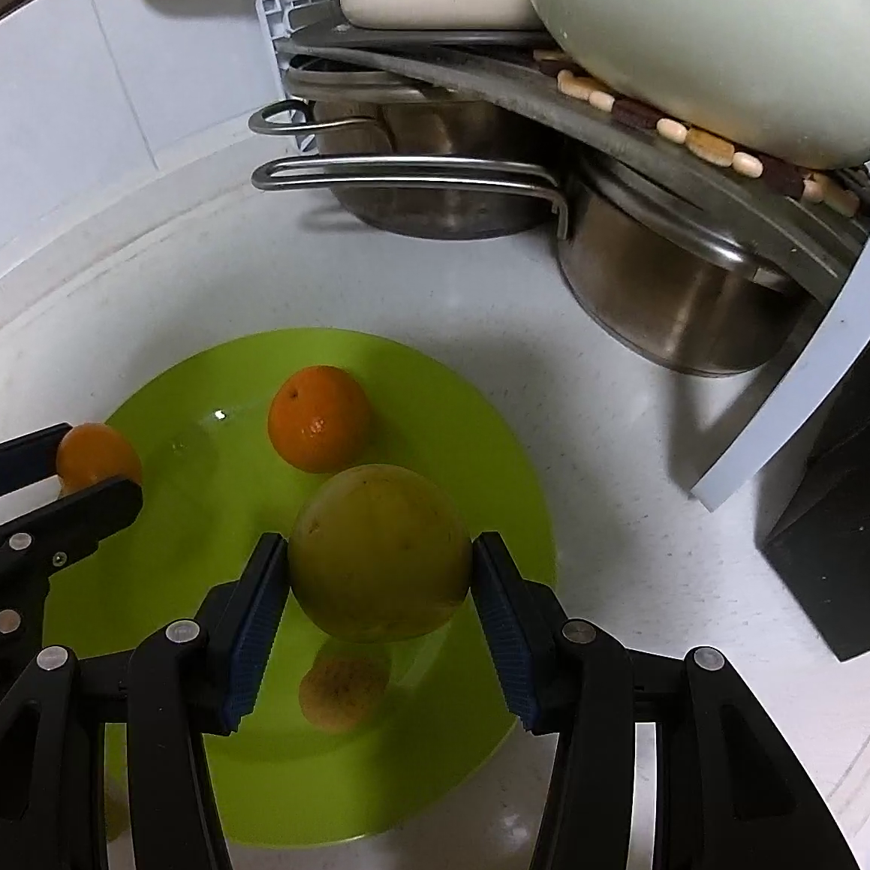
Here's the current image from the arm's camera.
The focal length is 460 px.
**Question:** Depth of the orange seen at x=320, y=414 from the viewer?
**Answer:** The orange seen at x=320, y=414 sits about 6.7 inches away.

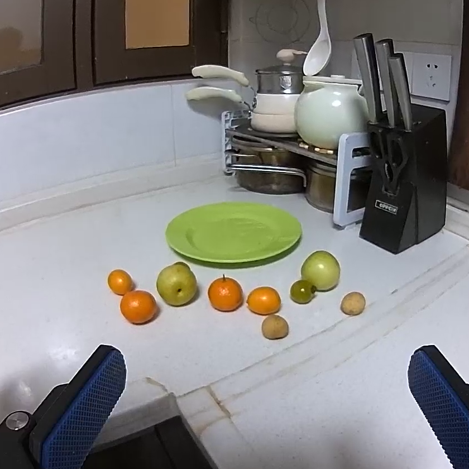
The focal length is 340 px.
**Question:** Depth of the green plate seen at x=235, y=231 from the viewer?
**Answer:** The green plate seen at x=235, y=231 sits about 22.9 inches away.

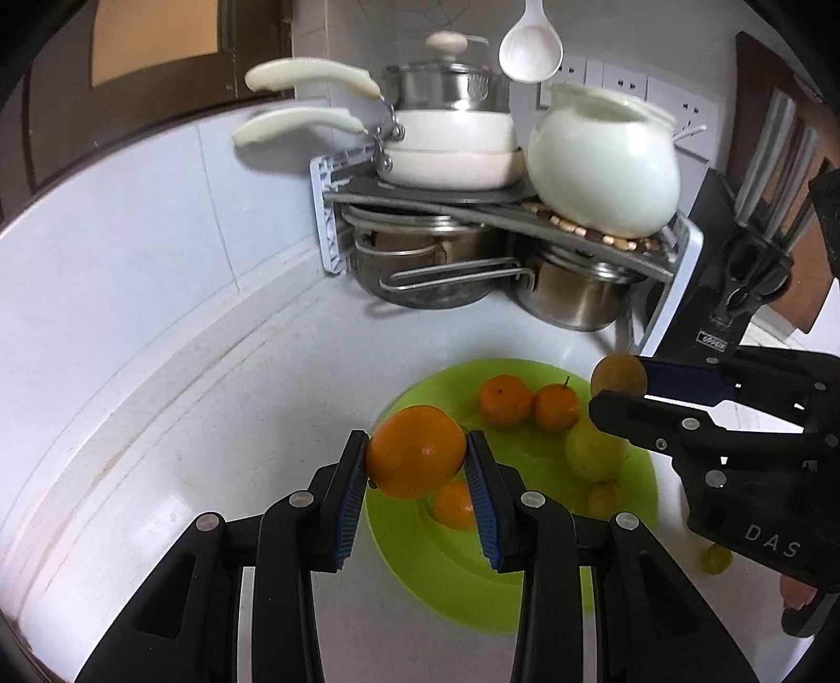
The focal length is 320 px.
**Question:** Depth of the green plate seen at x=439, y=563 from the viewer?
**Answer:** The green plate seen at x=439, y=563 sits about 6.5 inches away.

